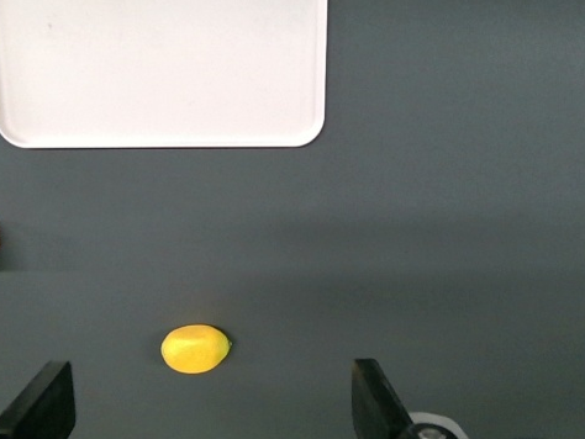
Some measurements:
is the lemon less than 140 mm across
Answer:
yes
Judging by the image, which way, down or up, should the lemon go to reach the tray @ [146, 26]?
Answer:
up
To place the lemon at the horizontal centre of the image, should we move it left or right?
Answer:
right
